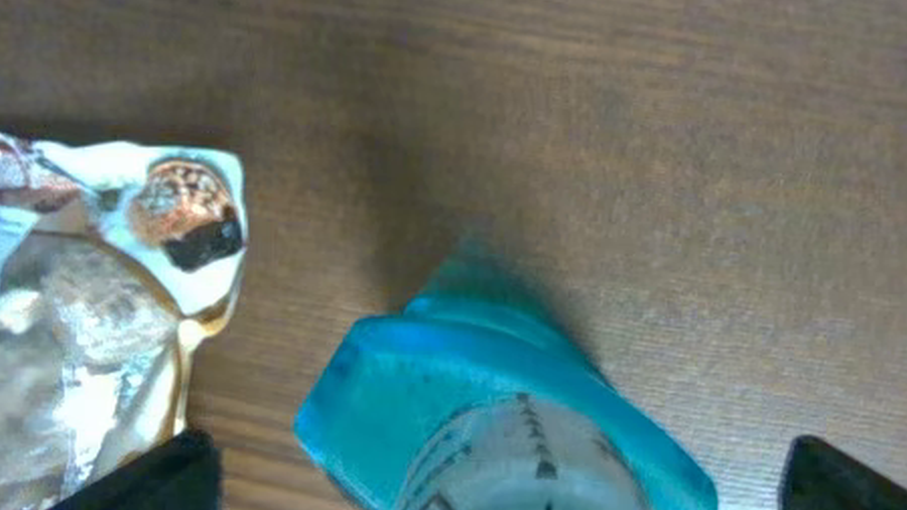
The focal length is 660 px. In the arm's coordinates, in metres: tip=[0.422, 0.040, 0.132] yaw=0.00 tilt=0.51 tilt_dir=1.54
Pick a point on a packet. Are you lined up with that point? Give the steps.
Packet: at (53, 250)
Going straight down, the gripper lands at: (497, 469)
Gap right in the picture ≈ -0.140 m
Gap up in the picture ≈ 0.037 m
Picture right, in the arm's axes = (cos(yaw), sin(yaw)) = (cos(0.00), sin(0.00)) = (1.000, 0.000)
Picture up, in the arm's axes = (-sin(yaw), cos(yaw)) = (0.000, 1.000)
Move = gap right × picture right + gap up × picture up = -0.140 × (1.000, 0.000) + 0.037 × (0.000, 1.000) = (-0.140, 0.037) m
Goal = tip + move = (0.422, 0.040) + (-0.140, 0.037) = (0.282, 0.077) m
Length of the move = √((-0.140)² + 0.037²) = 0.145 m
Lined up (within 0.02 m)? 0.145 ≥ 0.02, so no
